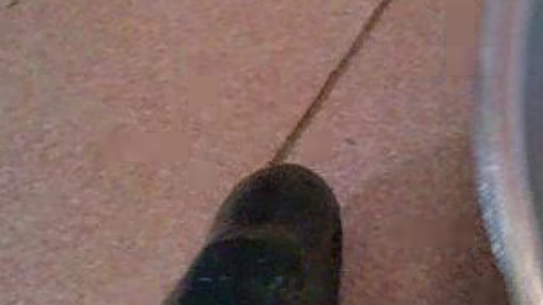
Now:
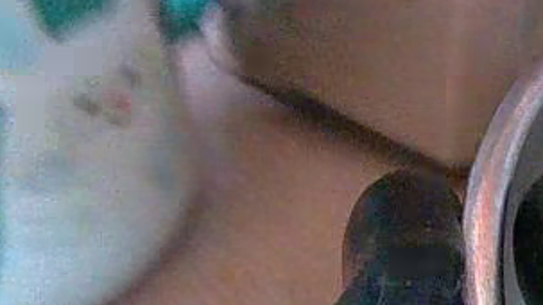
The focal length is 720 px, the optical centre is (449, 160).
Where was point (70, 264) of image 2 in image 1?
out of view
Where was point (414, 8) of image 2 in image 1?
out of view
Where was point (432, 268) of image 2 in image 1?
on the gripper
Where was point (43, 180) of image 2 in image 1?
out of view
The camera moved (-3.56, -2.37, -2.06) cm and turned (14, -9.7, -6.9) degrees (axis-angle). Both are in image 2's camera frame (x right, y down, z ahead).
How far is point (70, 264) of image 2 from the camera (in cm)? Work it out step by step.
In image 1: out of view, so can't triangulate
Depth by eye ≈ 13.5 cm
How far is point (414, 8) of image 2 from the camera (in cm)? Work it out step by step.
In image 1: out of view, so can't triangulate
Depth by eye ≈ 15.6 cm
